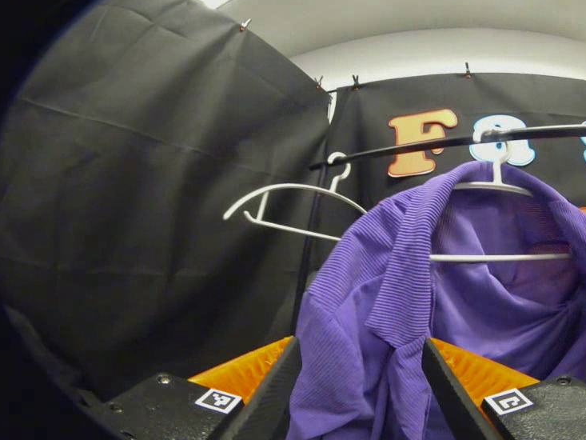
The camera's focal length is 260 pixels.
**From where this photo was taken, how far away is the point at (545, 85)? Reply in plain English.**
The camera is 47.9 cm from the point at (545, 85).

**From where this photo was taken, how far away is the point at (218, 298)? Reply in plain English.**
Maybe 72.6 cm.

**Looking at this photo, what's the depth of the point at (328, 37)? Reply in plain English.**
210.4 cm or so.

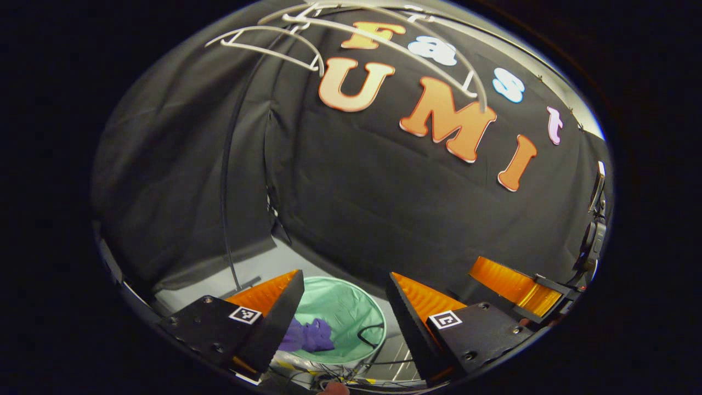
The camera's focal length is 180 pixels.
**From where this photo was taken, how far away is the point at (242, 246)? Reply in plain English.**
The camera is 78.1 cm from the point at (242, 246).

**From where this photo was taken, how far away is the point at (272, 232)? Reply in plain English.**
Maybe 103.0 cm.

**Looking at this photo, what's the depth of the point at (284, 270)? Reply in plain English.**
83.9 cm or so.

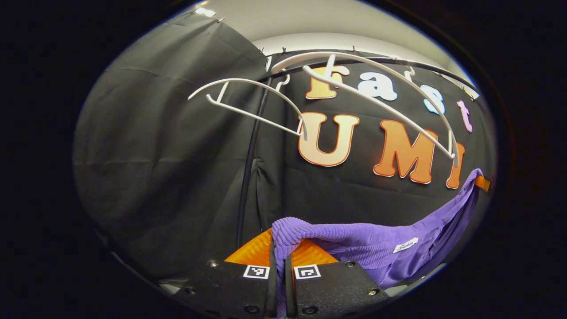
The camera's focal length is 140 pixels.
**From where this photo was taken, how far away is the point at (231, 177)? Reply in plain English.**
The camera is 72.4 cm from the point at (231, 177).

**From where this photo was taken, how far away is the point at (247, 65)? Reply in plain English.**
Maybe 71.6 cm.

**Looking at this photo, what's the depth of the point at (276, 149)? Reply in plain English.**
85.7 cm or so.

